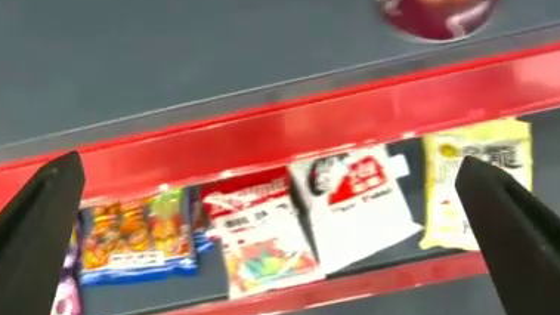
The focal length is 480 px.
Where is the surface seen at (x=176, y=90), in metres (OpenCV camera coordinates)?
(-0.059, -0.038, 0.276)

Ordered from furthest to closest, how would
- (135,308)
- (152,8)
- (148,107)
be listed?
1. (135,308)
2. (152,8)
3. (148,107)

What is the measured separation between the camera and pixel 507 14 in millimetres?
277

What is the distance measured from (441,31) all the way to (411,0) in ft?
0.077

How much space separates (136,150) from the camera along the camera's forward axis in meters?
0.278

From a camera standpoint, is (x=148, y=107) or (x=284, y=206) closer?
(x=148, y=107)

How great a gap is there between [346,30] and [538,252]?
0.691 ft

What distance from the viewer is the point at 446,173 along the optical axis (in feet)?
2.163

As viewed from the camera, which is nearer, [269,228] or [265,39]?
[265,39]

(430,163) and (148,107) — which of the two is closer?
(148,107)

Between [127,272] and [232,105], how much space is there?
16.91 inches

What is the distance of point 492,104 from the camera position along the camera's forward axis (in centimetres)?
28.8

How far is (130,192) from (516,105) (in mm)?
232

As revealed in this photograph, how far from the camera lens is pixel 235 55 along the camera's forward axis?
286 mm

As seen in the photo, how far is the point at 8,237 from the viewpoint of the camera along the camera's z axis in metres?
0.087

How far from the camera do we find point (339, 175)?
64.5 cm

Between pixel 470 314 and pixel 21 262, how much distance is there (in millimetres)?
1019

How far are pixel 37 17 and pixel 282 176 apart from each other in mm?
388

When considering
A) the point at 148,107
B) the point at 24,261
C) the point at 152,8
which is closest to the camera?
the point at 24,261

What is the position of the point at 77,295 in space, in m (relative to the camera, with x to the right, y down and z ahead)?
(-0.275, 0.187, 0.624)

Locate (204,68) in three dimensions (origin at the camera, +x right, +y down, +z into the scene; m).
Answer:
(-0.044, -0.051, 0.283)

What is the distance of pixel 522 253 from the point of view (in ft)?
0.333

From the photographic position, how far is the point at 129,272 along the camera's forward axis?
62.0cm
